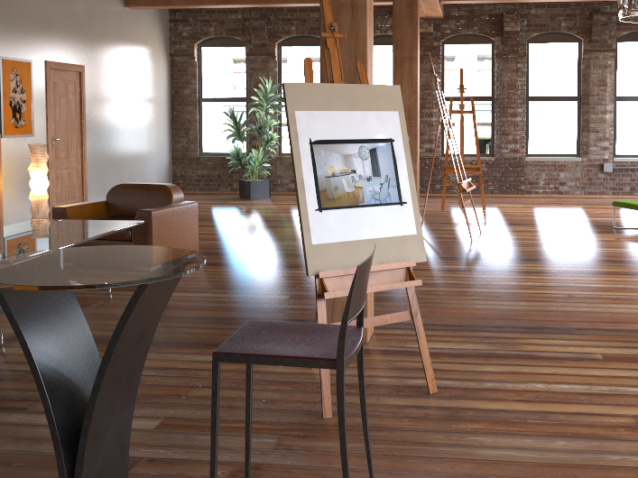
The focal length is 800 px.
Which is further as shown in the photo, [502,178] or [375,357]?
[502,178]

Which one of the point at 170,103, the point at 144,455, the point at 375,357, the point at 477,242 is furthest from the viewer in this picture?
the point at 170,103

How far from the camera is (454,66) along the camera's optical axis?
45.0 ft

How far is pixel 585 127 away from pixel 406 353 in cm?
979

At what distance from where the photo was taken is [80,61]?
11279mm

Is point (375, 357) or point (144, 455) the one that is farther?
point (375, 357)

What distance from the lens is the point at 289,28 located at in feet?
45.8

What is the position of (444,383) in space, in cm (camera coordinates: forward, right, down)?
(424, 66, 75)

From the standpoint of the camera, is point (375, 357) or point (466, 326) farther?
point (466, 326)

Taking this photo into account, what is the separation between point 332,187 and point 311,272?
440 millimetres

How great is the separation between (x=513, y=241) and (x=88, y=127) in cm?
634

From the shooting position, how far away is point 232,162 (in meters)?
14.6

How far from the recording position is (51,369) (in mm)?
2655

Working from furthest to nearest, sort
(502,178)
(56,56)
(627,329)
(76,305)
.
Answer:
1. (502,178)
2. (56,56)
3. (627,329)
4. (76,305)

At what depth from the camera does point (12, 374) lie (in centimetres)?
455

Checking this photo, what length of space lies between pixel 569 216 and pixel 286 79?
5913mm

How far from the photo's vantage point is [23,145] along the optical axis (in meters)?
9.99

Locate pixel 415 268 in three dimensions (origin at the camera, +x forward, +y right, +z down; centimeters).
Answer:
(737, 89, 27)

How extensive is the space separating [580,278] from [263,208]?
6278mm

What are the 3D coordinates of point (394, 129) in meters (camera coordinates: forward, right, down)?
(4.16, 0.40, -0.58)

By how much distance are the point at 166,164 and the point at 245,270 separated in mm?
7591

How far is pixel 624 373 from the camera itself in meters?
4.32

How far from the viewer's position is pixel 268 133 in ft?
44.8
